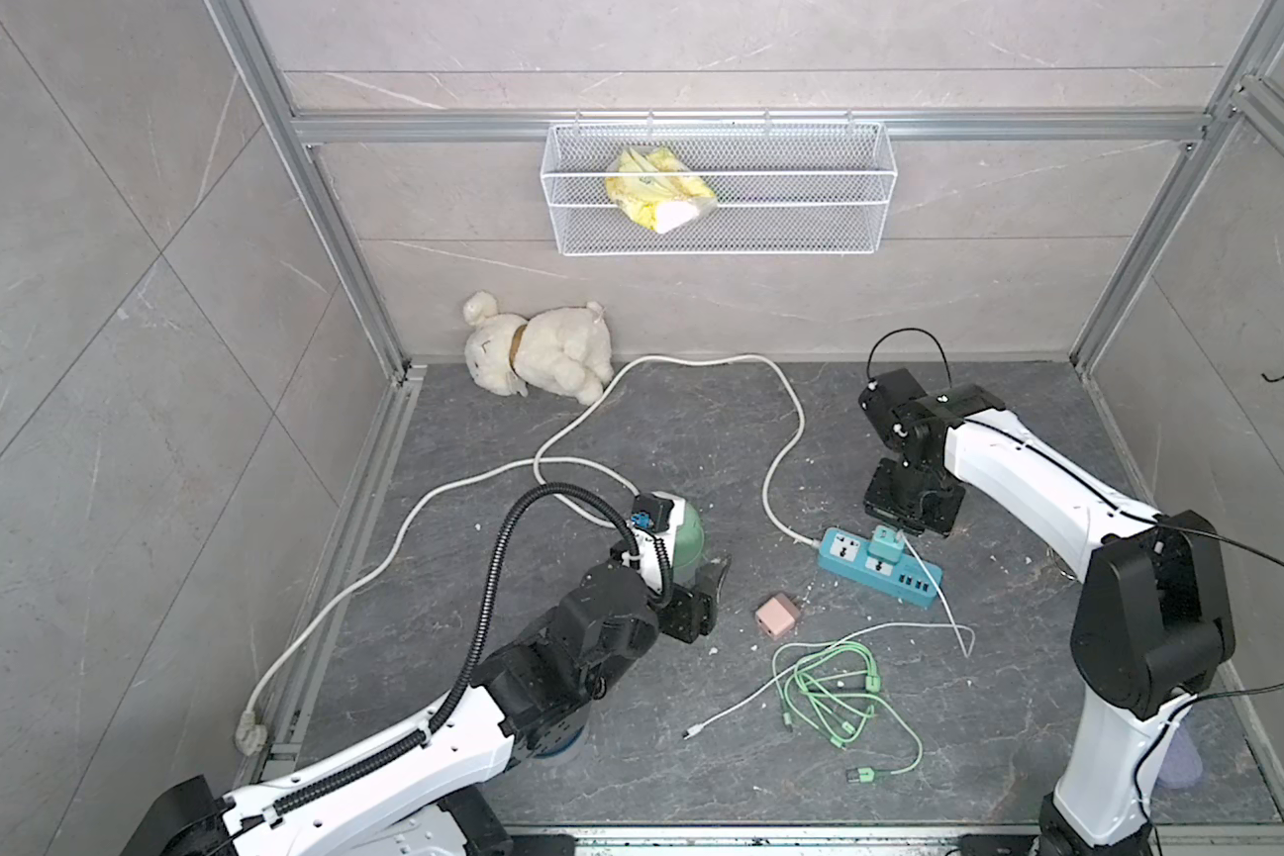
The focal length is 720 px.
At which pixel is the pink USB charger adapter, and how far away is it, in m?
(775, 616), 0.920 m
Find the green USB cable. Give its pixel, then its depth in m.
(827, 691), 0.822 m
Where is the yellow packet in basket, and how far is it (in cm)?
(654, 187), 86.6 cm
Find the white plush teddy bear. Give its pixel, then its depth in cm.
(556, 350), 112.3 cm
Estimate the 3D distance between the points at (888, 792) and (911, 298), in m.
0.738
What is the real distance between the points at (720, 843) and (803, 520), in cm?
42.2
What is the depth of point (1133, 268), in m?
1.102
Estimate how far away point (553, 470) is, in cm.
108.2
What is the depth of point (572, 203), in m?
0.901
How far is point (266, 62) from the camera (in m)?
0.869
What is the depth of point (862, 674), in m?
0.882
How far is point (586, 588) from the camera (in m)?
0.584
